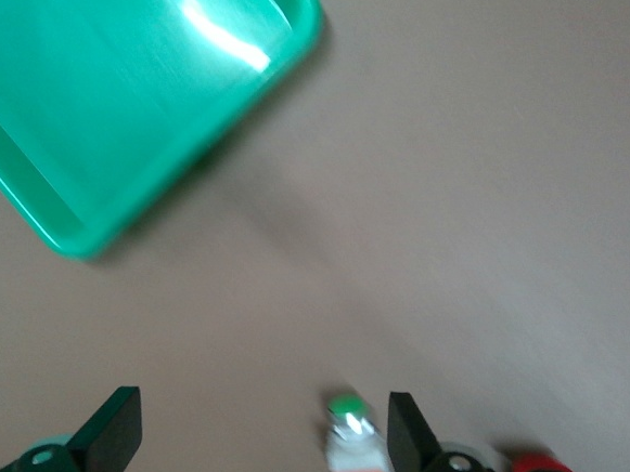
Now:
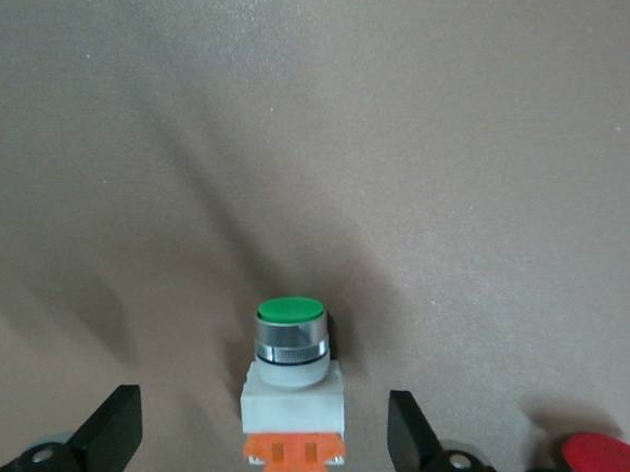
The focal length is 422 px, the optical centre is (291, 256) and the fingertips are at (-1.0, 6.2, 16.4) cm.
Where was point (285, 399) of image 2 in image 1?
[349, 452]
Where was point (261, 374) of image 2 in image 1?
[335, 439]
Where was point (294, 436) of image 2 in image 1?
[357, 471]
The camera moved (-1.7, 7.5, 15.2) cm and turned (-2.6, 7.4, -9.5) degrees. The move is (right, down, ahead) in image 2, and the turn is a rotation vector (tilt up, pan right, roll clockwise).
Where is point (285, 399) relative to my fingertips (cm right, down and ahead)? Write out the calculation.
In image 1: (349, 452)
Lens distortion: small, but the point shifts too little to triangulate reliably
Depth: about 14.4 cm
Right of the camera = (x - centre x) * depth / focal length = (285 - 291) * 14.4 / 422 = -0.2 cm
Down from the camera = (y - centre y) * depth / focal length = (399 - 256) * 14.4 / 422 = 4.9 cm
From the fingertips = (right, down, depth) - fingertips = (-0.2, 4.9, 14.4) - (-1.0, 6.2, 16.4) = (0.8, -1.3, -2.0) cm
Between the fingers? maybe
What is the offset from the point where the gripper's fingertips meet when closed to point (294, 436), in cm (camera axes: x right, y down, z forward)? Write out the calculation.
In image 1: (357, 471)
Lens distortion: small
With the camera's turn undone = (357, 471) rotated by (2.6, -7.4, 9.5) degrees = (268, 449)
Parallax in x = 268 - 294 = -26 px
Pixels from centre = 268 - 291 = -23 px
Depth = (focal length * move right - pixels from centre * move ahead) / parallax = (422 * (-1.7) - (-23) * 15.2) / (-26) = (-717.4 - (-349.6)) / (-26) = -367.8 / (-26) = 14.1 cm
Right of the camera = (x - centre x) * depth / focal length = (294 - 291) * 14.1 / 422 = 0.1 cm
Down from the camera = (y - centre y) * depth / focal length = (436 - 256) * 14.1 / 422 = 6.0 cm
From the fingertips = (right, down, depth) - fingertips = (0.1, 6.0, 14.1) - (-1.0, 6.2, 16.4) = (1.1, -0.2, -2.3) cm
Between the fingers? yes
